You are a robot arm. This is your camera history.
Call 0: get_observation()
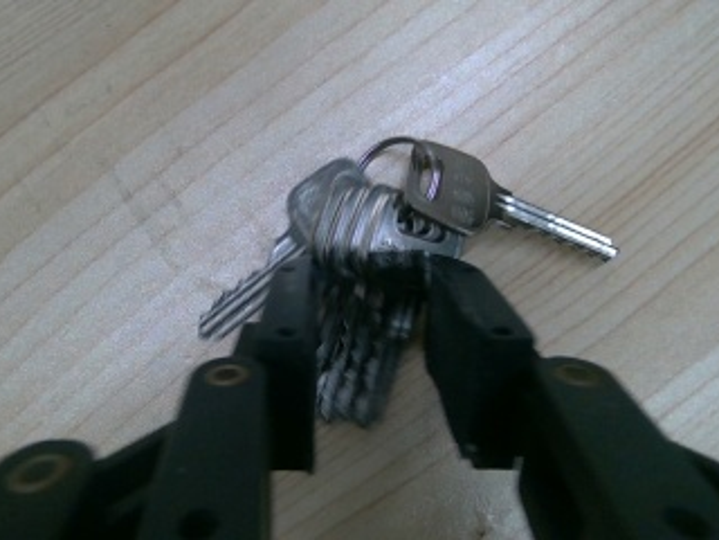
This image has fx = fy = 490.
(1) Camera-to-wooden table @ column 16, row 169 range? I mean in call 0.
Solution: About 108 millimeters.
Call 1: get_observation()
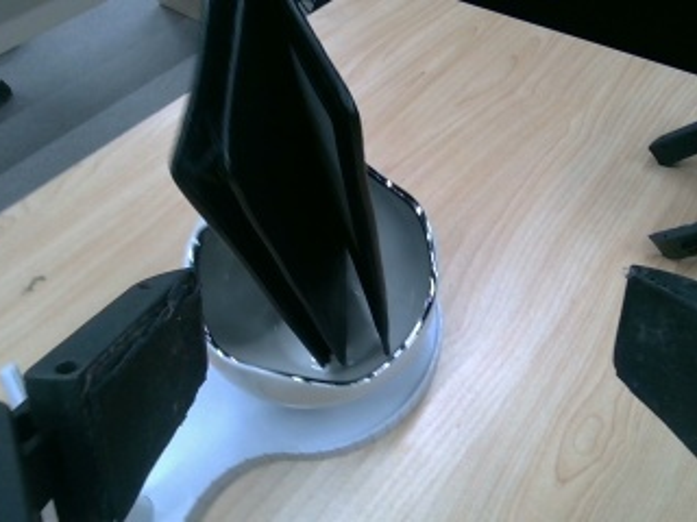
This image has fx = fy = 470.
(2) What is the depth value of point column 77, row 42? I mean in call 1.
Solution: About 1689 millimeters.
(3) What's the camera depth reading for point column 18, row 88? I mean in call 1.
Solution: About 1557 millimeters.
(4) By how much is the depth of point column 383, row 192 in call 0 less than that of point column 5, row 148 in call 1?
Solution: 1306 millimeters.
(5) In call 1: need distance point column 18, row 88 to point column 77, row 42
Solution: About 275 millimeters.
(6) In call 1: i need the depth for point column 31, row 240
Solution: About 392 millimeters.
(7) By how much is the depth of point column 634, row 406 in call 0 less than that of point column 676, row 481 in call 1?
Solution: 176 millimeters.
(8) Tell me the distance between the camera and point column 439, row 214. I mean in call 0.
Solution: About 90 millimeters.
